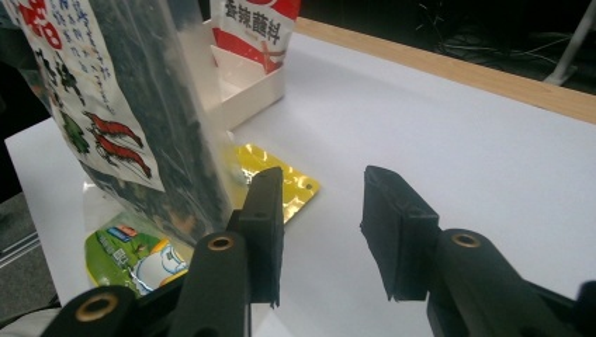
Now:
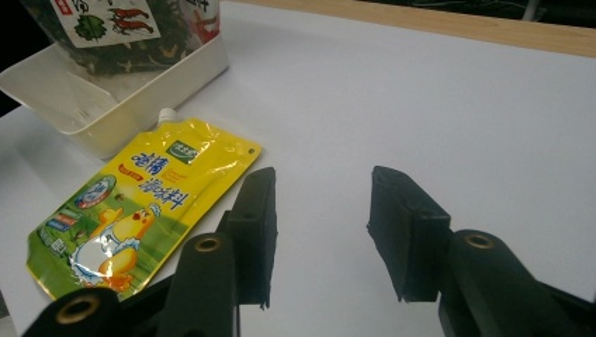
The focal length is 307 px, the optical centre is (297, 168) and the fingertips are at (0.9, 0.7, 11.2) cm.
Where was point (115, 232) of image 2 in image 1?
[176, 251]
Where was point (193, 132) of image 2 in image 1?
[250, 158]
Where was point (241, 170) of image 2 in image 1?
[299, 205]
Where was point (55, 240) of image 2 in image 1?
[117, 250]
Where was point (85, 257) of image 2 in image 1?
[145, 272]
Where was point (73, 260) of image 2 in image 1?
[135, 273]
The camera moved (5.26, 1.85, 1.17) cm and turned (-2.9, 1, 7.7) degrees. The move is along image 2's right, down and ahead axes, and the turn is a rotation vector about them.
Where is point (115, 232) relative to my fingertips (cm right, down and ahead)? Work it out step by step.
In image 1: (176, 251)
Lens distortion: small
Corrected for the turn = (176, 251) rotated by (2.9, -1, -7.7) degrees = (183, 251)
Disparity in x = 183 − 115 = 68 px
Pixels from centre = 183 − 297 = -114 px
Depth = (focal length × move right − pixels from centre × move ahead) / disparity = (307 × 5.26 − (-114) × 1.17) / 68 = (1614.82 − (-133.38)) / 68 = 1748.2 / 68 = 25.7 cm
Right of the camera = (x − centre x) × depth / focal length = (115 − 297) × 25.7 / 307 = -15.2 cm
Down from the camera = (y − centre y) × depth / focal length = (232 − 168) × 25.7 / 307 = 5.4 cm
Offset = (right, down, depth) − fingertips = (-15.2, 5.4, 25.7) − (0.9, 0.7, 11.2) = (-16.1, 4.7, 14.5) cm
Is that point where the fingertips would close? no
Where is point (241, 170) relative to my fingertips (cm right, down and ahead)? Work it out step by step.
In image 1: (299, 205)
Lens distortion: small
Corrected for the turn = (299, 205) rotated by (2.9, -1, -7.7) degrees = (298, 189)
Disparity in x = 298 − 241 = 57 px
Pixels from centre = 298 − 297 = 1 px
Depth = (focal length × move right − pixels from centre × move ahead) / disparity = (307 × 5.26 − 1 × 1.17) / 57 = (1614.82 − 1.17) / 57 = 1613.65 / 57 = 28.3 cm
Right of the camera = (x − centre x) × depth / focal length = (241 − 297) × 28.3 / 307 = -5.2 cm
Down from the camera = (y − centre y) × depth / focal length = (170 − 168) × 28.3 / 307 = 0.2 cm
Offset = (right, down, depth) − fingertips = (-5.2, 0.2, 28.3) − (0.9, 0.7, 11.2) = (-6.1, -0.5, 17.1) cm
Is that point where the fingertips would close? no
